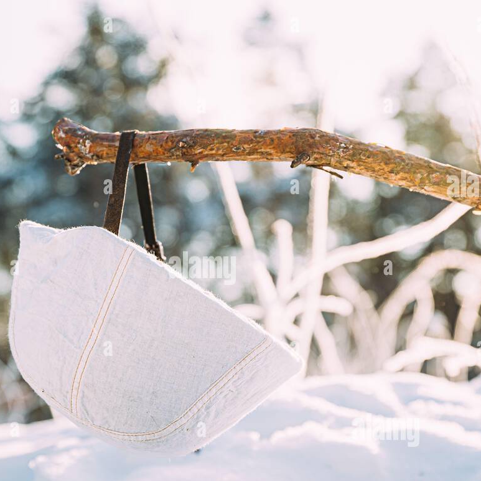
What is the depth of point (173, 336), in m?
0.659
